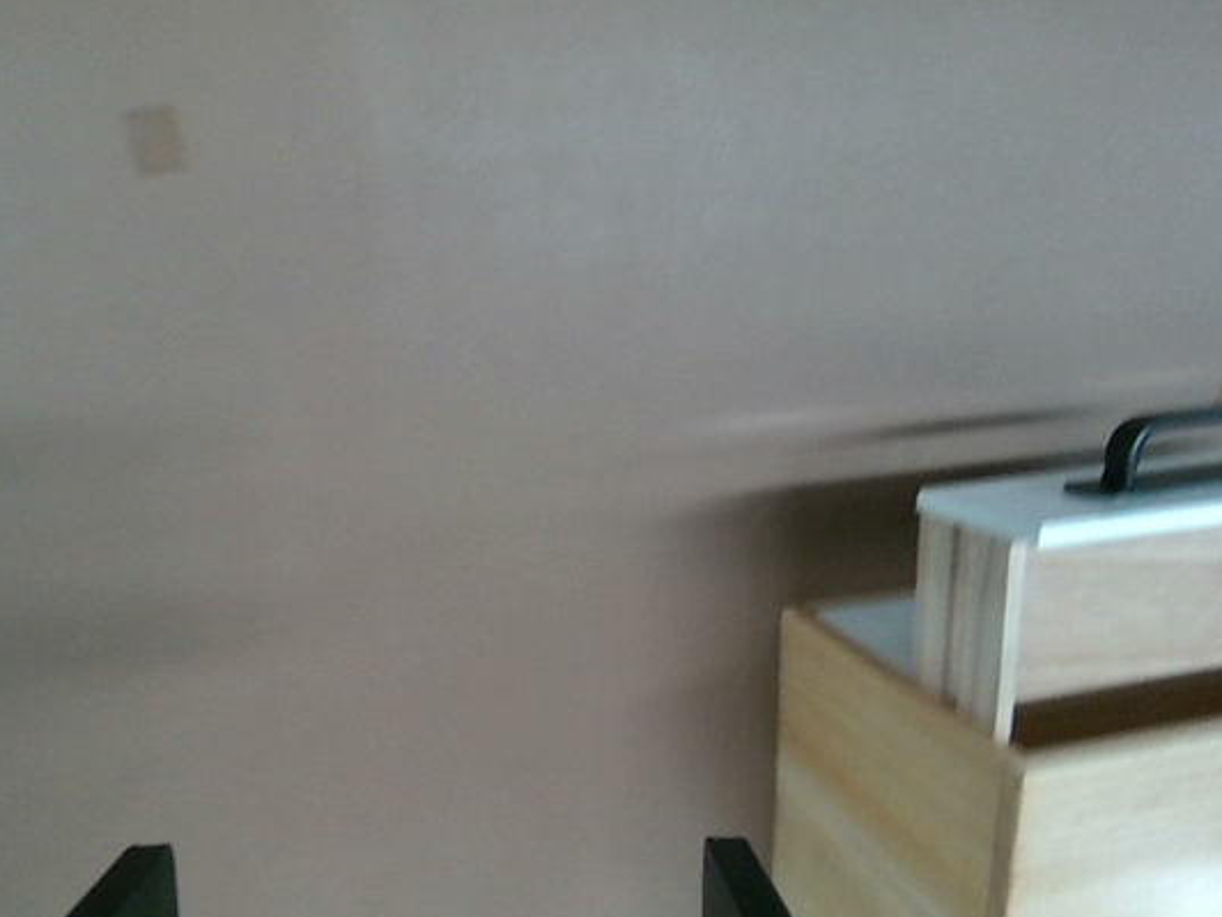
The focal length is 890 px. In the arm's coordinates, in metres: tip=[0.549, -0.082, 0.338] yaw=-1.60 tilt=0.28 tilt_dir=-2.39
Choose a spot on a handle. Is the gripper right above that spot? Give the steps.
Handle: pixel (1128, 440)
Where the gripper would land: (358, 465)
Gap right in the image ≈ 0.355 m
Gap up in the image ≈ 0.019 m
Image right, in the arm's axes = (cos(yaw), sin(yaw)) = (cos(-1.60), sin(-1.60)) = (-0.029, -1.000)
Image up, in the arm's axes = (-sin(yaw), cos(yaw)) = (1.000, -0.029)
Move = gap right × image right + gap up × image up = 0.355 × (-0.029, -1.000) + 0.019 × (1.000, -0.029) = (0.009, -0.356) m
Goal = tip + move = (0.549, -0.082) + (0.009, -0.356) = (0.558, -0.438) m
Length of the move = √(0.009² + (-0.356)²) = 0.356 m
Lined up (within 0.02 m)? 0.356 ≥ 0.02, so no
